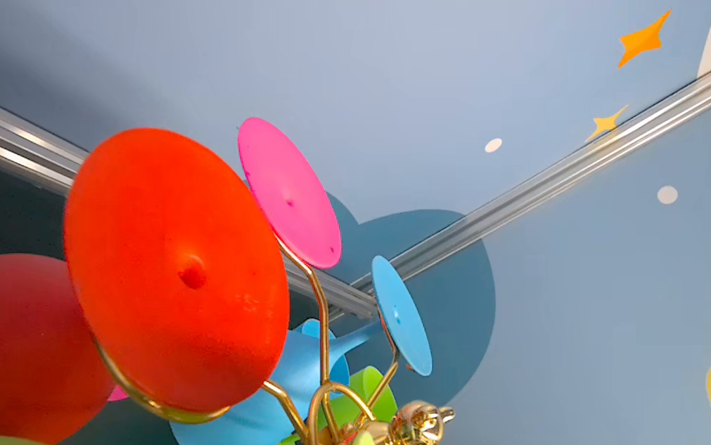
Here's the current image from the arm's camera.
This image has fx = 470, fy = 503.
From the lens, point column 617, row 104 is about 735 millimeters away.
The depth at point column 511, row 117 is 675 millimeters.
Point column 423, row 212 sits 809 millimeters from the camera.
The distance from the camera to point column 273, row 92 comes out to 509 millimeters.
Seen from the camera, point column 122, row 59 lies at a depth of 428 millimeters.
Looking through the camera, point column 601, row 193 is about 792 millimeters away.
From the look of it, point column 484, row 258 is 848 millimeters from the camera.
